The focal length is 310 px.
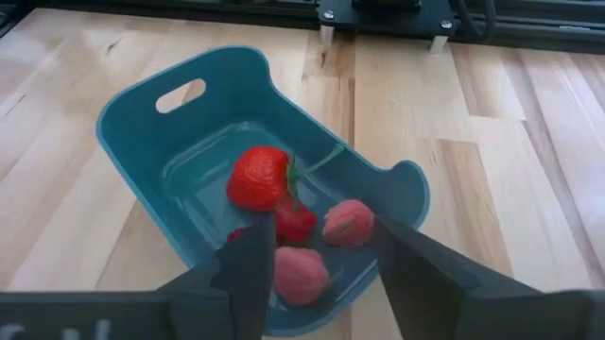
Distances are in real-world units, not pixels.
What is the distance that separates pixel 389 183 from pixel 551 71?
245 mm

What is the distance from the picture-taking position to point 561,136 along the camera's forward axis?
23.5 cm

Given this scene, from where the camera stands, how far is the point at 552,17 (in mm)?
308

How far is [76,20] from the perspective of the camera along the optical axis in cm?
31.0

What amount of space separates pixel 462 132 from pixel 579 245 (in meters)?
0.100

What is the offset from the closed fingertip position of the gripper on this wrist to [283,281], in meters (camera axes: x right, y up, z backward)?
(-0.019, -0.034, -0.038)

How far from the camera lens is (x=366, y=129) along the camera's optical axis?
0.768ft

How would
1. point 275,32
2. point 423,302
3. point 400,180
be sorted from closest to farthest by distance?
point 423,302, point 400,180, point 275,32

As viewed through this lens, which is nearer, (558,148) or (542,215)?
(542,215)

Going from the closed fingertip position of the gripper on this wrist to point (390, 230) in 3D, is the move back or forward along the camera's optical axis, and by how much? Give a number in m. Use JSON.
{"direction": "back", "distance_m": 0.019}

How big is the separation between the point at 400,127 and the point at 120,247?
0.678ft

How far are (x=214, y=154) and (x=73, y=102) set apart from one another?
5.25 inches

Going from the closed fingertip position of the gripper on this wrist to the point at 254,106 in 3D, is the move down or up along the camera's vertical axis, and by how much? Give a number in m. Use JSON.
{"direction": "up", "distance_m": 0.064}

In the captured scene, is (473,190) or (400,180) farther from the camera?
(473,190)

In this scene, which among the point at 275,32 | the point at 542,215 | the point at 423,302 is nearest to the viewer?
the point at 423,302

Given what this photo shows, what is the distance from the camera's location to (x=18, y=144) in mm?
217

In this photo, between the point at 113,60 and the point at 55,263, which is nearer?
the point at 55,263

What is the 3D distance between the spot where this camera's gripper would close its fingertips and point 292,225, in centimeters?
6.1

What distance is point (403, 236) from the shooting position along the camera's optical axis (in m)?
0.086

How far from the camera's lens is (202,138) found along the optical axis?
0.700 ft

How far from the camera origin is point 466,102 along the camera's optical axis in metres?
0.255

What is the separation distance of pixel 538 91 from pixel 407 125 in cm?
13.2

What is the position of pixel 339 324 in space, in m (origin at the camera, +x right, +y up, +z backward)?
(0.020, -0.078, -0.157)

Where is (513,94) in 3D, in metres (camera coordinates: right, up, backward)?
(0.184, 0.066, -0.262)

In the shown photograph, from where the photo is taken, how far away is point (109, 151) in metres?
0.139

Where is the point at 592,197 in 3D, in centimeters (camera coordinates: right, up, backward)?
(19.7, -1.7, -20.5)

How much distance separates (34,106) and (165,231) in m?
0.212
